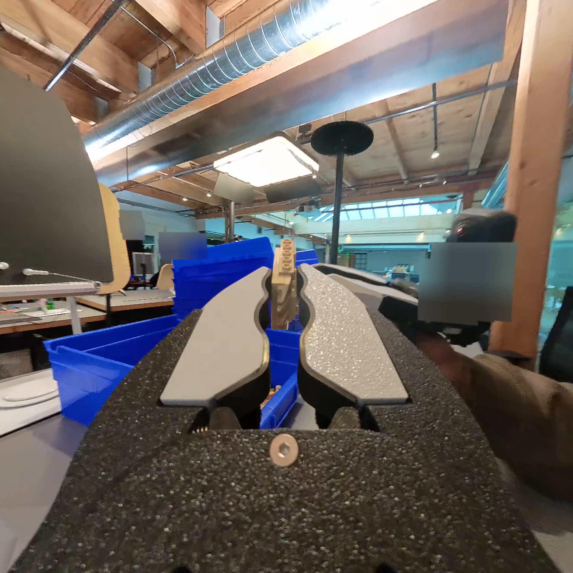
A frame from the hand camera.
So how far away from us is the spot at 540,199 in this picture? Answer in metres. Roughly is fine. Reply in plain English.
Estimated at 1.3 m.
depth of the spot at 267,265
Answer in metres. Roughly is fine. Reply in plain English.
It's roughly 0.4 m from the lens.
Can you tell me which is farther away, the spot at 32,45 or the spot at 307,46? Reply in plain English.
The farther one is the spot at 32,45.
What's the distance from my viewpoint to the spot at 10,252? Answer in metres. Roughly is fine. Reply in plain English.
0.4 m.
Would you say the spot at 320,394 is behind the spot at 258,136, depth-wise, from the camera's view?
Nope.
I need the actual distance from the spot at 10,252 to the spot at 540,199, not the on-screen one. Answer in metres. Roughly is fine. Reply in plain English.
Close to 2.0 m.
